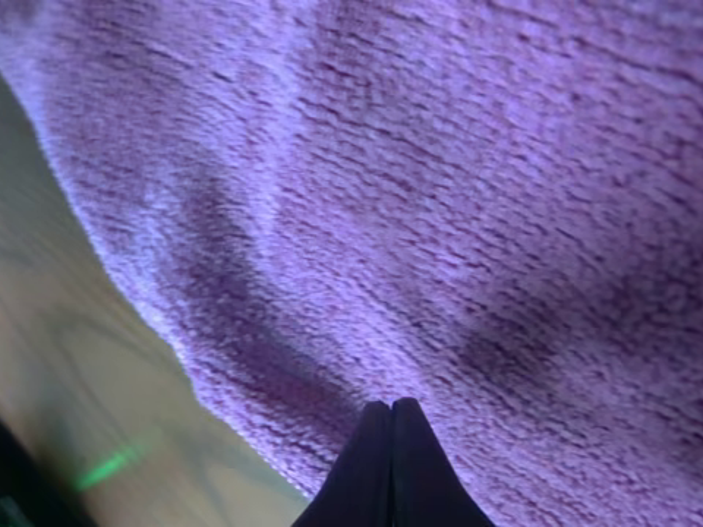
| distance the surface at (434, 314) to the surface at (671, 482) | 6 centimetres. |
| the surface at (658, 47) distance from lens | 7 centimetres. |
| the surface at (295, 281) camera distance | 13 centimetres. |
| farther from viewpoint the surface at (264, 270) vs the surface at (671, 482) | The surface at (264, 270). |
| camera-to-surface at (485, 492) distance | 12 centimetres. |
| greater camera distance (the surface at (434, 314), the surface at (49, 438)) | The surface at (49, 438). |
| Euclidean the surface at (295, 281)–the surface at (49, 438) | 29 centimetres. |
